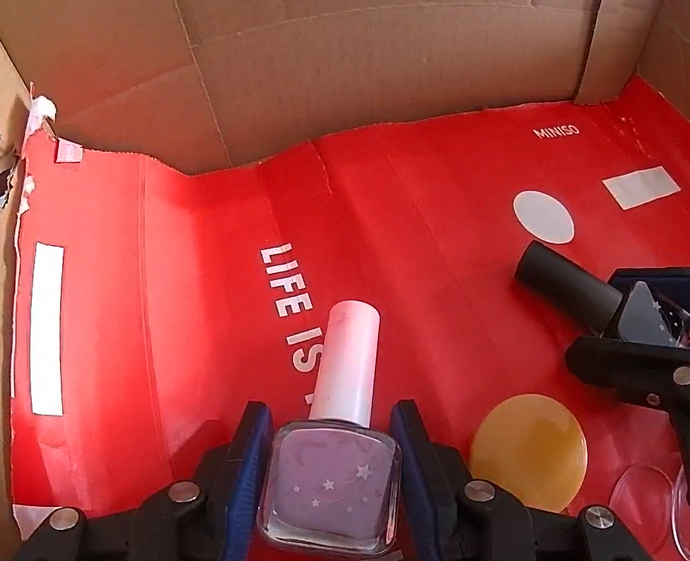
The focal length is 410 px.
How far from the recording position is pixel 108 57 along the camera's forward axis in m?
0.120

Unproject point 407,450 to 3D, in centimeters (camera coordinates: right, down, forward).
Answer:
(1.6, 4.1, 9.3)

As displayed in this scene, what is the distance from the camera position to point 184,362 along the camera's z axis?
4.89 inches

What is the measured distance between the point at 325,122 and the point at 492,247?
0.318 feet

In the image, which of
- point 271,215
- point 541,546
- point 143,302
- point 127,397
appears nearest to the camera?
point 541,546

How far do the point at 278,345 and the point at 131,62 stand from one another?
124mm

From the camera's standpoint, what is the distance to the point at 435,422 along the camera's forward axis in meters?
0.121

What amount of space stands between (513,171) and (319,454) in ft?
0.522

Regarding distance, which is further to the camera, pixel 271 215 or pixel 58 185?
pixel 271 215

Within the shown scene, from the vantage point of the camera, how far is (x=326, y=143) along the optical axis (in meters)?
0.186

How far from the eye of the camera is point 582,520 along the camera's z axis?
61mm

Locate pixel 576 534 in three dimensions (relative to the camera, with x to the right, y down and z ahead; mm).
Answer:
(48, 50, 61)

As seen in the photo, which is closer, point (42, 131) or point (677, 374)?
point (677, 374)

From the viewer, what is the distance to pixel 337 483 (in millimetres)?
89

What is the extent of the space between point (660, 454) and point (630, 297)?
0.203 ft

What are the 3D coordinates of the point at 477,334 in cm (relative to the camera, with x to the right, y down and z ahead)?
(4.7, 1.8, 13.7)

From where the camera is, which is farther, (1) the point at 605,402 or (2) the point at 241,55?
(2) the point at 241,55

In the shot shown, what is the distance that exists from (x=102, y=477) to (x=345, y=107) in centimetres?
17.9

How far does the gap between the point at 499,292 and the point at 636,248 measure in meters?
0.088

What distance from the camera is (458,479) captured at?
0.079 metres

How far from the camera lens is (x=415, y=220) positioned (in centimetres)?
16.3

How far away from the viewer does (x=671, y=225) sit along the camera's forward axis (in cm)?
17.0

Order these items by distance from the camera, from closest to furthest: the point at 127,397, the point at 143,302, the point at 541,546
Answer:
the point at 541,546, the point at 127,397, the point at 143,302
